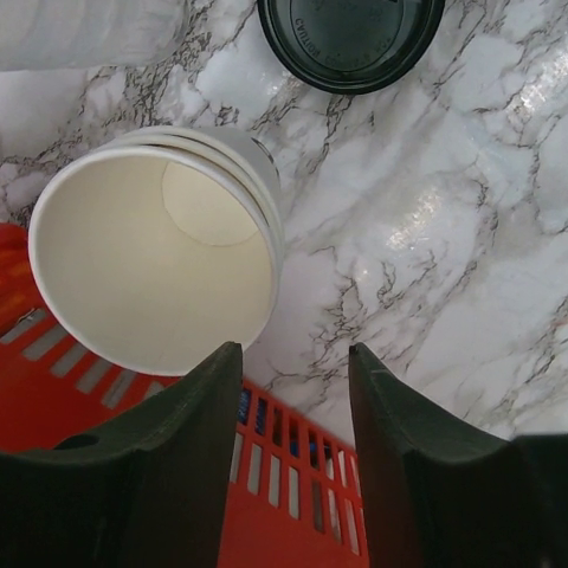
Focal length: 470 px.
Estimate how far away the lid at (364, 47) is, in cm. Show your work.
True size ≈ 8.0 cm
Edge pixels: (272, 47), (426, 47)
Size in the image = 426 - 272 = 154 px
Distance from the camera = focal length × true size / size in the image = 470 × 8.0 / 154 = 24.4 cm
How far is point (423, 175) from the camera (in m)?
0.288
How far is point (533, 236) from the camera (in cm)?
30.2
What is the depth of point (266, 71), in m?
0.265
